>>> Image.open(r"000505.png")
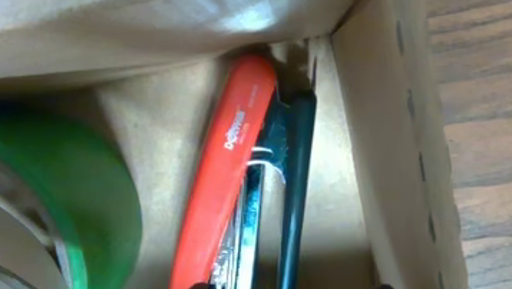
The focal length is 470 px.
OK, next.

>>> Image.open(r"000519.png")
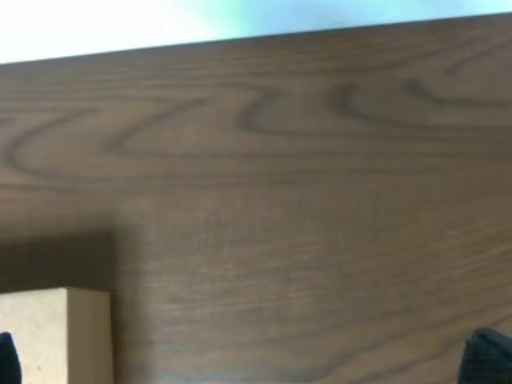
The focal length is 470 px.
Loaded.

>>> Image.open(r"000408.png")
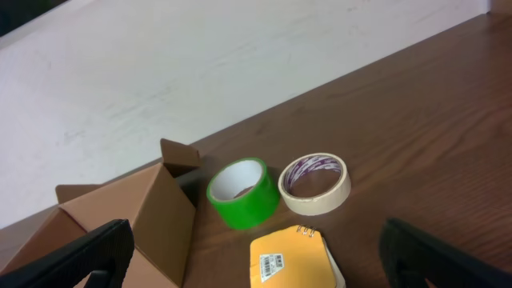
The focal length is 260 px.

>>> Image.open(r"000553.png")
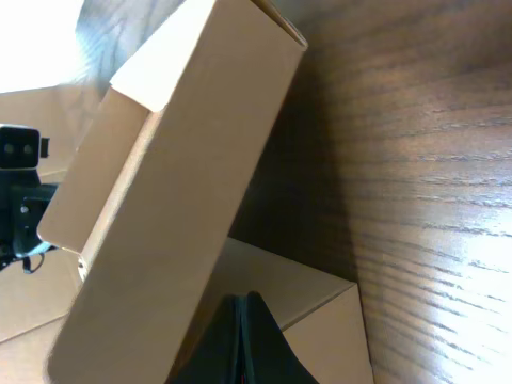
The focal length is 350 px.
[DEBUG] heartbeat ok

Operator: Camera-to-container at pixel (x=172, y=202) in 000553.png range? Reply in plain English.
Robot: The container at pixel (x=172, y=202) in 000553.png sits about 10.0 cm away.
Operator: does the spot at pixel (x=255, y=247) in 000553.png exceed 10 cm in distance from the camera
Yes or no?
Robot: Yes.
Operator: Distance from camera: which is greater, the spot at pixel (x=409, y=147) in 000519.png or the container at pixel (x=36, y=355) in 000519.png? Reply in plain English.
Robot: Farther: the spot at pixel (x=409, y=147) in 000519.png
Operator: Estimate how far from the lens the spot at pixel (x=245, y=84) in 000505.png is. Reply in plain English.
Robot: 14.6 cm from the camera.
